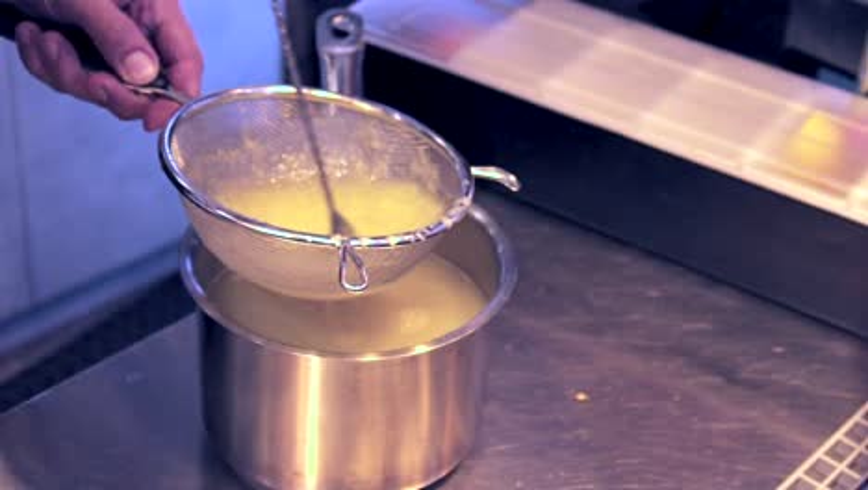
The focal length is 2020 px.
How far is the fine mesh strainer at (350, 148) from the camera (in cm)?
121.9
